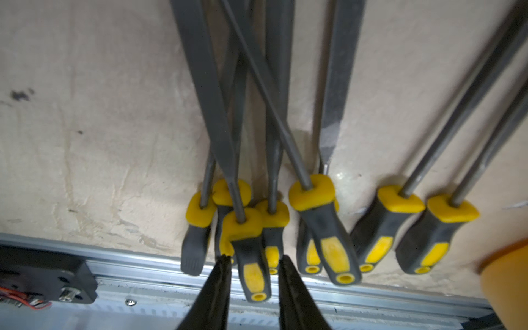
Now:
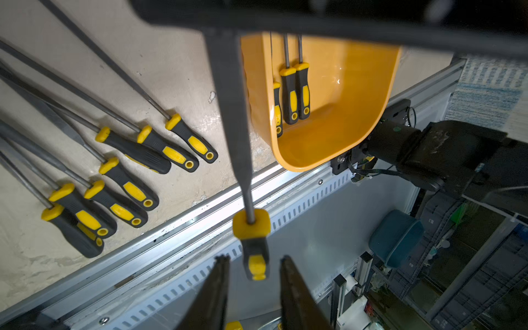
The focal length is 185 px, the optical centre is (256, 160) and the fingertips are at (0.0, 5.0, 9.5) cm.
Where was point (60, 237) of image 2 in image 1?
[171, 222]
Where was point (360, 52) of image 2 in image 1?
out of view
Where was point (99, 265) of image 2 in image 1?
[172, 262]
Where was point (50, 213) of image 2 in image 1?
[197, 214]
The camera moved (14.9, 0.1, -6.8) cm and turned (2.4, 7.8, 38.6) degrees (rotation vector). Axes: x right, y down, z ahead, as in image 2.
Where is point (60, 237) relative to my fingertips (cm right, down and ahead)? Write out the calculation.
Match in image 1: (171, 222)
Lens distortion: small
Without the rotation = (171, 222) rotated by (-2.4, -7.8, -38.6) degrees = (205, 285)
Shift in x = 205 - 60 = 145 px
Pixels from centre = 205 - 256 = -51 px
Depth = (focal length * move right - pixels from centre * move ahead) / shift = (185 * 14.9 - (-51) * (-6.8)) / 145 = (2756.5 - 346.8) / 145 = 2409.7 / 145 = 16.6 cm
Right of the camera ~ -17.7 cm
Down from the camera ~ 6.5 cm
From the fingertips = (right, down, depth) - fingertips = (-17.7, 6.5, 16.6) - (0.0, 5.0, 9.5) = (-17.7, 1.5, 7.1) cm
Is that point where the fingertips would close? no
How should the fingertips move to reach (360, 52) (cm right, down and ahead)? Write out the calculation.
Match in image 1: out of view, so can't triangulate
Depth by eye ~ 21.0 cm
Right of the camera ~ 11.9 cm
Down from the camera ~ -11.5 cm
From the fingertips = (right, down, depth) - fingertips = (11.9, -11.5, 21.0) - (0.0, 5.0, 9.5) = (11.9, -16.5, 11.5) cm
Is that point where the fingertips would close? no
